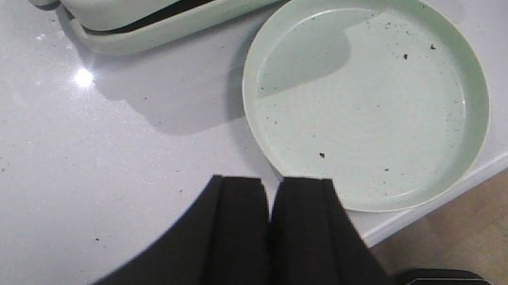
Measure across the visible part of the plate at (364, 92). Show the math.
Actual span ≈ 18.7 cm
Opposite edges: (255, 38), (477, 153)
Span in the image = √((477 - 255)² + (153 - 38)²) = 250 px
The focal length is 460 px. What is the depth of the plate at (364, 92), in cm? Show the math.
Depth = focal length × actual span / span in the image = 460 × 18.7 / 250 = 34.4 cm
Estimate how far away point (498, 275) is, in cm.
106.0
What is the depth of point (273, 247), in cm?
9.4
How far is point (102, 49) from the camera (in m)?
0.323
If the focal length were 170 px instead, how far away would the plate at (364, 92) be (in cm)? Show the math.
Depth = focal length × actual span / span in the image = 170 × 18.7 / 250 = 12.7 cm
